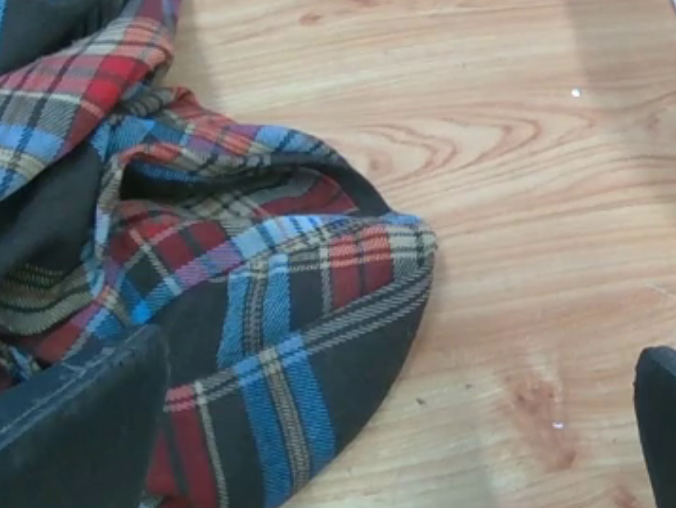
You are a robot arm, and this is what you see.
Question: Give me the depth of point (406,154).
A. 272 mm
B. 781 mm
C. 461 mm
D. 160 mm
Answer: A

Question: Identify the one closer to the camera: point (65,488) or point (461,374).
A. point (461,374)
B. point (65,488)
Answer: B

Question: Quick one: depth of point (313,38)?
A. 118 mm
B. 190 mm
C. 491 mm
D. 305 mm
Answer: D

